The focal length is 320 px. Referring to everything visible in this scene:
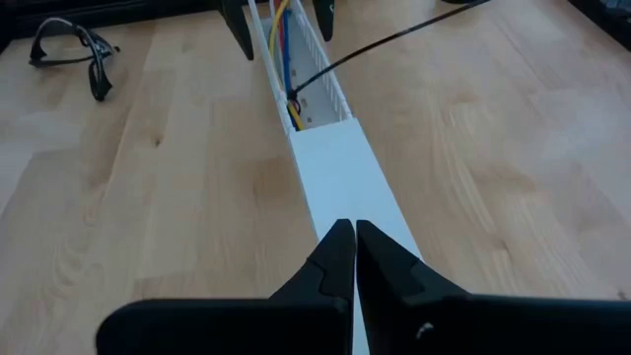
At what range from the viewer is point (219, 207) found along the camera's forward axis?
25.7cm

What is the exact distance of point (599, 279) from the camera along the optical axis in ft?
0.668

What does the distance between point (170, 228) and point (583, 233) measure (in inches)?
11.74

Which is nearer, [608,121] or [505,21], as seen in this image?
[608,121]

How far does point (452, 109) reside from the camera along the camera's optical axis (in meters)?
0.297

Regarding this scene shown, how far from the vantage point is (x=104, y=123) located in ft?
1.068

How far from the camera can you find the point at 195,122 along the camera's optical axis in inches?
12.41

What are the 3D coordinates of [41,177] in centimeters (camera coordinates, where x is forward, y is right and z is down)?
(28.9, -25.1, -0.2)

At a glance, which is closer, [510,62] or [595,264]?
[595,264]

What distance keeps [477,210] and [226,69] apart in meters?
0.292

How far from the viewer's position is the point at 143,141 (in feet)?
1.005

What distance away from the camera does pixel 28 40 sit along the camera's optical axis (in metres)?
0.431

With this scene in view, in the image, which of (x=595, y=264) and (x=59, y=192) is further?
(x=59, y=192)

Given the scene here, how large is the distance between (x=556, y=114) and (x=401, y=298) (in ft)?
1.002

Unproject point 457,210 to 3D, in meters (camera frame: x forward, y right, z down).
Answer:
(0.237, 0.101, 0.022)

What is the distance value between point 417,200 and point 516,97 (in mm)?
153

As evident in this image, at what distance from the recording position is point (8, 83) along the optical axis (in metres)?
0.379

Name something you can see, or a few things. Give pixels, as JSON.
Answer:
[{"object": "smooth white cover", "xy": [345, 177]}]
